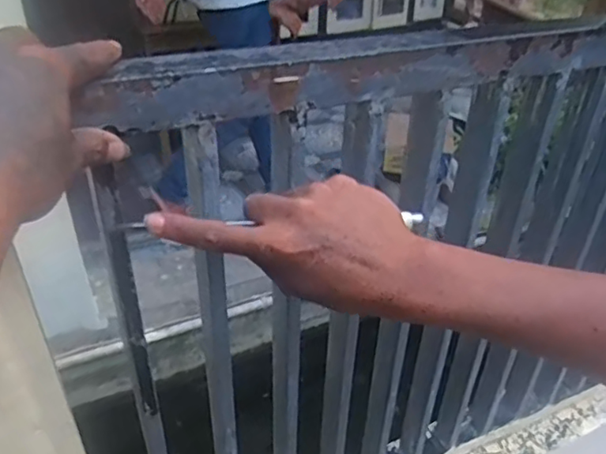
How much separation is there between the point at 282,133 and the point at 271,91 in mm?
36

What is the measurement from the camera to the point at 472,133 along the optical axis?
0.54m

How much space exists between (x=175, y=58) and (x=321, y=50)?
102mm

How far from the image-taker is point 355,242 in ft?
1.20

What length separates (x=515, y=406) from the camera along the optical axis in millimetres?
858

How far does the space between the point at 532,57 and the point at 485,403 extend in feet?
1.74

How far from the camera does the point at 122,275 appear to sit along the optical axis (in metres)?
0.42

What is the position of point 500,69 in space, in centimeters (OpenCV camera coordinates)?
(16.1, -12.2, 49.1)

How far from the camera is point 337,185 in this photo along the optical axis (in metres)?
0.38

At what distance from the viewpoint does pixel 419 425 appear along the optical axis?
0.75 meters

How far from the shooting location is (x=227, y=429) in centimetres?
55.0

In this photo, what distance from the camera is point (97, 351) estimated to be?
1.70 metres

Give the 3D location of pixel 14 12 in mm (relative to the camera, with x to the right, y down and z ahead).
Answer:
(-572, -413, 1273)

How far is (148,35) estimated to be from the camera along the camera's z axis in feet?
8.08

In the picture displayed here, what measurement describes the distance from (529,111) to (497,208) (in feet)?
0.36

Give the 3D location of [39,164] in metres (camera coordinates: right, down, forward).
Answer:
(-0.117, -0.025, 0.274)
